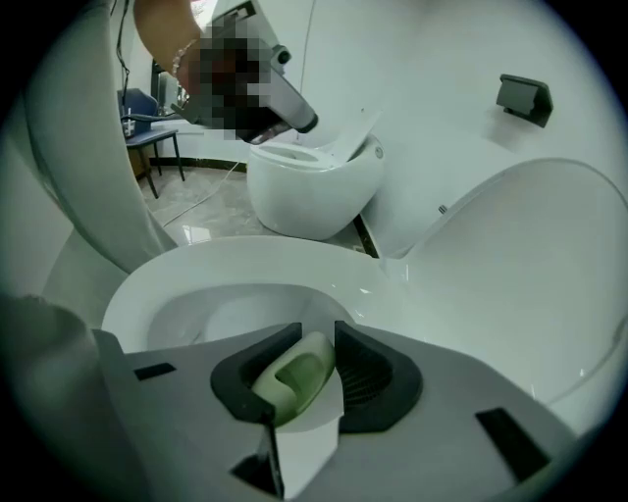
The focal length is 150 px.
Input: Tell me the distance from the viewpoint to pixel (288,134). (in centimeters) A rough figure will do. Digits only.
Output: 104
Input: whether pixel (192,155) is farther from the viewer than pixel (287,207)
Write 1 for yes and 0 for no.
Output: 1
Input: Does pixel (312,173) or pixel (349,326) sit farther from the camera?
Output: pixel (312,173)
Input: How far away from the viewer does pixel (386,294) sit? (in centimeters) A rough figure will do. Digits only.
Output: 24
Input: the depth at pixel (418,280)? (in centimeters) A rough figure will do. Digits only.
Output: 26
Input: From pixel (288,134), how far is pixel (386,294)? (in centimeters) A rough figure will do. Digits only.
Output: 136
